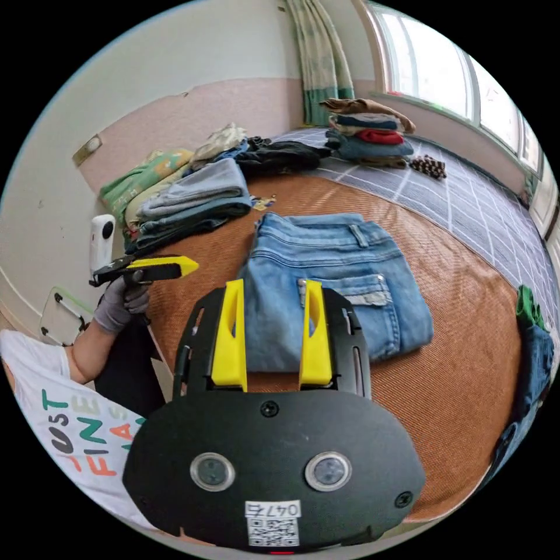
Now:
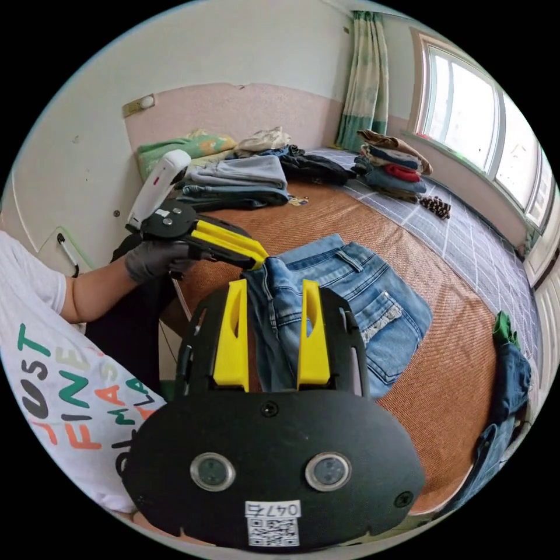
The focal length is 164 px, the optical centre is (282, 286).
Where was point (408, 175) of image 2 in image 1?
[389, 137]
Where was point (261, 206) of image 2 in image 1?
[221, 224]
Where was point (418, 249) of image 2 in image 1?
[420, 229]
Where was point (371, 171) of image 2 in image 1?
[345, 143]
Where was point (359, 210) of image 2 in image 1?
[338, 194]
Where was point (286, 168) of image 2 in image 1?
[246, 167]
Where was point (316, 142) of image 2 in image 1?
[284, 125]
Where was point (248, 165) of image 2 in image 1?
[201, 179]
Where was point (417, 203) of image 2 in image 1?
[407, 167]
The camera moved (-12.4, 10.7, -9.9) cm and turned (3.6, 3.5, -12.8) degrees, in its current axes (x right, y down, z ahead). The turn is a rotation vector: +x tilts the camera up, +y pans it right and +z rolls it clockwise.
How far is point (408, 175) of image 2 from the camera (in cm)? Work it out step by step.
In image 1: (389, 137)
Lens distortion: too large to triangulate
Estimated depth: about 77.4 cm
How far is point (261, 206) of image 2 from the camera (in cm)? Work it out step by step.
In image 1: (221, 224)
Lens distortion: small
Corrected for the turn = (221, 224) rotated by (-3.6, -3.5, 12.8) degrees = (225, 221)
Disparity in x = 225 - 261 = -36 px
Pixels from centre = 225 - 282 = -57 px
Depth = (focal length * move right - pixels from centre * move ahead) / disparity = (164 * (-12.4) - (-57) * (-9.9)) / (-36) = (-2033.6 - 564.3) / (-36) = -2597.9 / (-36) = 72.2 cm
